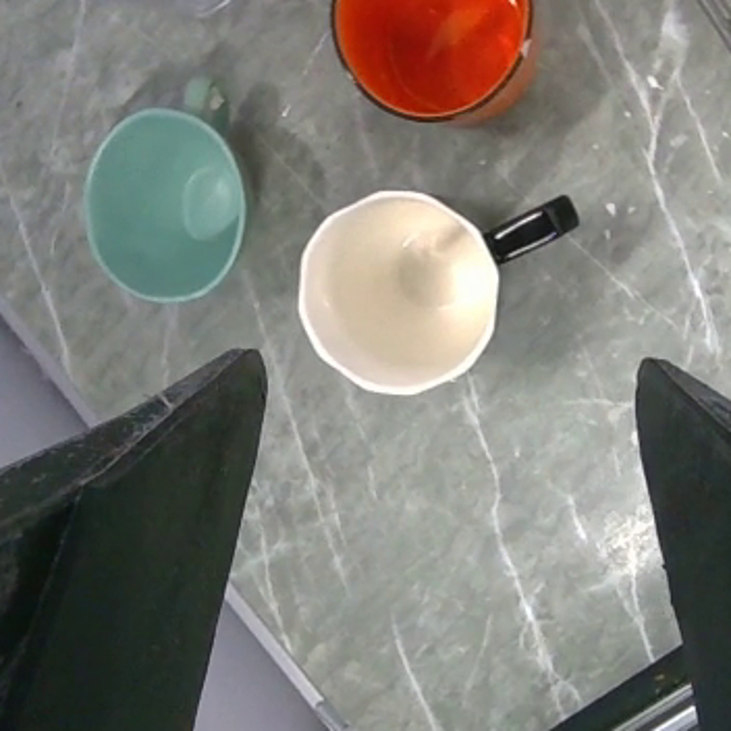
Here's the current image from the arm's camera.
**From the camera's view, does the orange mug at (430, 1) sit to the right or to the left of the mint-green cup?**
right

**Given a maximum jaw aperture of 20 cm, is the mint-green cup too wide to be grasped between the jaws? Write 1 for yes and 0 for no.**
0

**To land on the mint-green cup, should the orange mug move up or down on screen?**
down

